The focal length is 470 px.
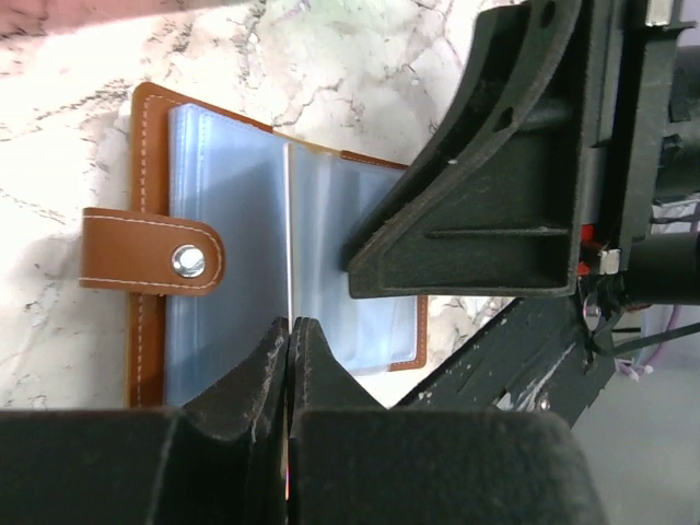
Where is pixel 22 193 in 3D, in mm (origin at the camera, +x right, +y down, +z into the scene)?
(-96, -20, 132)

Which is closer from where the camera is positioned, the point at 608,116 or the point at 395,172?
the point at 608,116

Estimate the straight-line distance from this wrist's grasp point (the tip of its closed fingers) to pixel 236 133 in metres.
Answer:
0.071

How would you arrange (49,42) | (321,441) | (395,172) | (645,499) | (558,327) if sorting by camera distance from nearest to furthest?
(321,441), (49,42), (395,172), (558,327), (645,499)

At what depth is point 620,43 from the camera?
14.6 cm

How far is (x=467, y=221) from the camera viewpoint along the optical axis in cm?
17.6

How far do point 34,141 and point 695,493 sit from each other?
78.6 cm

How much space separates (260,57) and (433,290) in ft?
0.381

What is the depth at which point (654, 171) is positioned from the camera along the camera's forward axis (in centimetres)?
16.2

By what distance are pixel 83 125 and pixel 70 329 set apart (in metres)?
0.065

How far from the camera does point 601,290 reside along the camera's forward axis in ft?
1.316

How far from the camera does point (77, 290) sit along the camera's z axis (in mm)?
142

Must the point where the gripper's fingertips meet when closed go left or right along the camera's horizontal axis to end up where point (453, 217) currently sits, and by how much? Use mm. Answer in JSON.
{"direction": "right", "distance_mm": 54}

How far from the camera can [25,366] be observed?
13.2 centimetres

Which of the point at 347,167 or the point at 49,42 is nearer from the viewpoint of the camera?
the point at 49,42

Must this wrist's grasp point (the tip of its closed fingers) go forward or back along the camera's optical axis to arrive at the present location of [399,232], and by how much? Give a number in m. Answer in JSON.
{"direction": "forward", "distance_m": 0.026}

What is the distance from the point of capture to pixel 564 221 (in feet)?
0.553

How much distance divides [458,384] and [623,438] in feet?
0.897

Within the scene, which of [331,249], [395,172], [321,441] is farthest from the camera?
[395,172]

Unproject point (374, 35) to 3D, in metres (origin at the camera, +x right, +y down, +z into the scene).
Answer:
(0.012, -0.113, 0.237)

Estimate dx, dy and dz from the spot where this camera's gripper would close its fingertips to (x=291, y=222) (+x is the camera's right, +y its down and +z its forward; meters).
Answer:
(-0.006, -0.036, 0.037)

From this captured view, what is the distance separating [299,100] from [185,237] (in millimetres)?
100

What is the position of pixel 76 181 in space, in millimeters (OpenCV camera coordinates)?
(-86, -26, 143)

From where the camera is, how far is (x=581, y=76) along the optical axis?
5.91 inches

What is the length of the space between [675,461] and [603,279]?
0.314 meters

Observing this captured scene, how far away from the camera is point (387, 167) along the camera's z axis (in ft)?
0.763

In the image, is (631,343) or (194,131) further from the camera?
(631,343)
